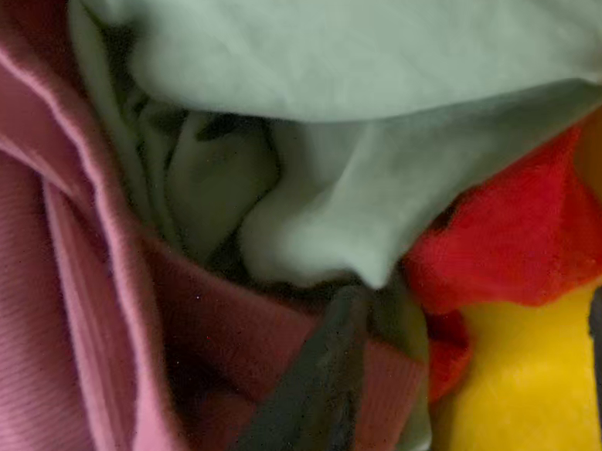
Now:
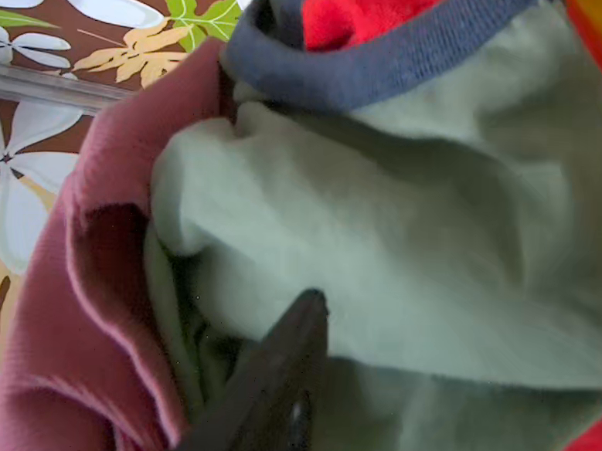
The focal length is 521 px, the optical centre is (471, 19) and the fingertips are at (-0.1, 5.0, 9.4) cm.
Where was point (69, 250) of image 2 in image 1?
out of view
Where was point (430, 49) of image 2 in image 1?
out of view
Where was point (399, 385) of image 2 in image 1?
[344, 144]
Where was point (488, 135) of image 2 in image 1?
out of view
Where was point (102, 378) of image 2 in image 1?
[24, 128]
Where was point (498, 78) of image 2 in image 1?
out of view
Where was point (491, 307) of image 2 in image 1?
out of view
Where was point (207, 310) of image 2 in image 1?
[143, 81]
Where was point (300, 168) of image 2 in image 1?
out of view
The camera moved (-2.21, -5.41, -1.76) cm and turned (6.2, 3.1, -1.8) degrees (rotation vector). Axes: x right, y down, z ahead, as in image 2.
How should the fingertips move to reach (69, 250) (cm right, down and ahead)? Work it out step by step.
In image 1: out of view, so can't triangulate
Depth ≈ 14.2 cm
Right of the camera ≈ -11.0 cm
Down from the camera ≈ 5.9 cm
From the fingertips = (right, down, depth) − fingertips = (-11.0, 5.9, 14.2) − (-0.1, 5.0, 9.4) = (-10.9, 0.9, 4.8) cm
Would closing now pinch that exact spot? no
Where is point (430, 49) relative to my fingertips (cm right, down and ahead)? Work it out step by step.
In image 1: out of view, so can't triangulate
Depth ≈ 12.8 cm
Right of the camera = (x − centre x) × depth / focal length = (430 − 471) × 12.8 / 521 = -1.0 cm
Down from the camera = (y − centre y) × depth / focal length = (49 − 19) × 12.8 / 521 = 0.7 cm
From the fingertips = (right, down, depth) − fingertips = (-1.0, 0.7, 12.8) − (-0.1, 5.0, 9.4) = (-0.9, -4.3, 3.4) cm
Would closing now pinch that exact spot? no
